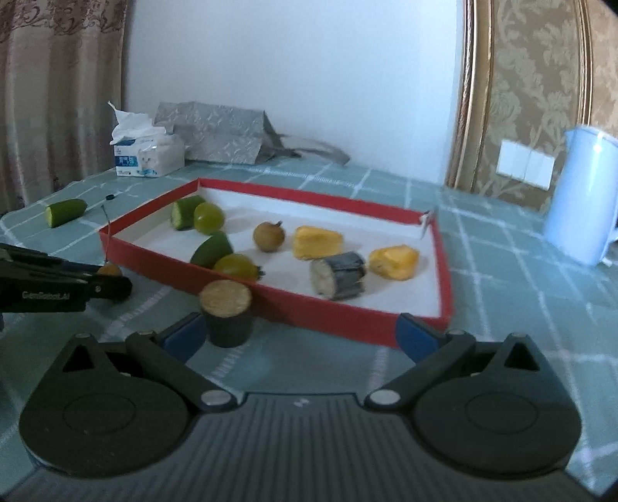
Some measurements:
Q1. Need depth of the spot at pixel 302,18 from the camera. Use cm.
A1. 65.5 centimetres.

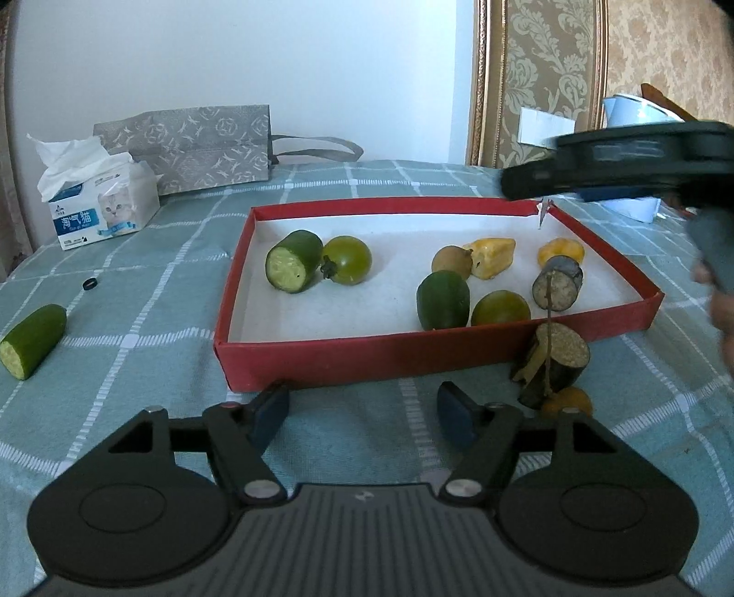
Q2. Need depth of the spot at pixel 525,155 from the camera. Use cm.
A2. 70.6 centimetres.

